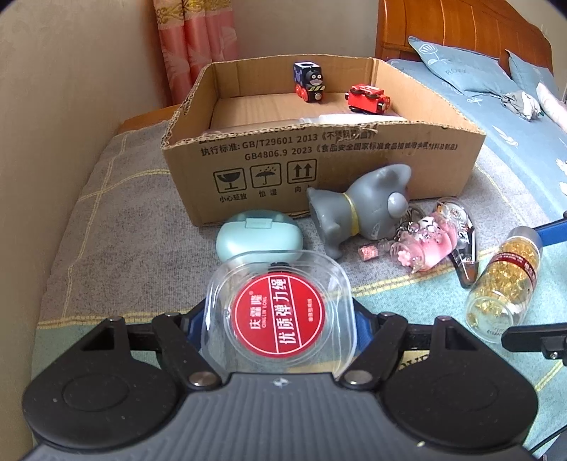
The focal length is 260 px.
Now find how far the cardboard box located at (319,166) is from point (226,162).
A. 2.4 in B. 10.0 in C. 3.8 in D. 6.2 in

A.

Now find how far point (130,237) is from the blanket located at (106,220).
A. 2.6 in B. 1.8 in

B.

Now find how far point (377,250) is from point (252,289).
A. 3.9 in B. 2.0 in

A.

